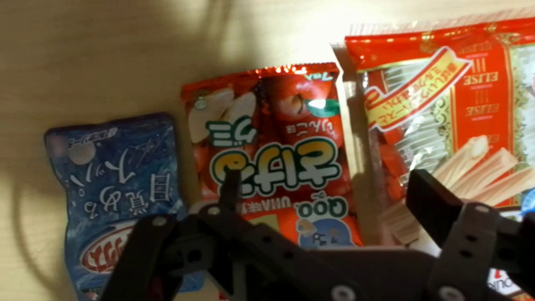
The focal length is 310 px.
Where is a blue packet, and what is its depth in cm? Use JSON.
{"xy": [121, 175], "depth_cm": 19.1}
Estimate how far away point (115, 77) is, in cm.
19.6
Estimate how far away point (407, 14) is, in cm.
19.8
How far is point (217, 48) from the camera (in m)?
0.196
